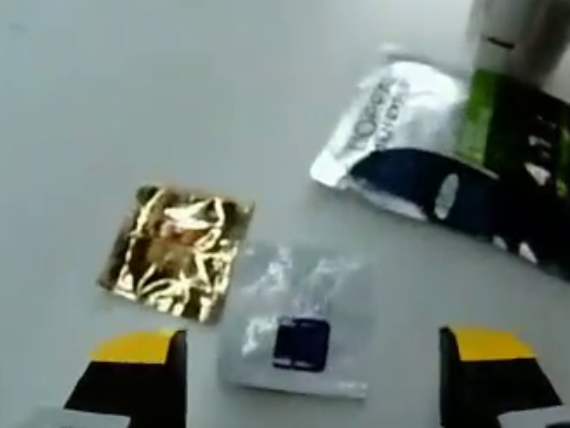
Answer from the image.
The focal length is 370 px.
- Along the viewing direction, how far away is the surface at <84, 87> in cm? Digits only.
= 23.6
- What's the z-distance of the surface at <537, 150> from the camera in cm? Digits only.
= 17.1
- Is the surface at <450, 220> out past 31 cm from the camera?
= no
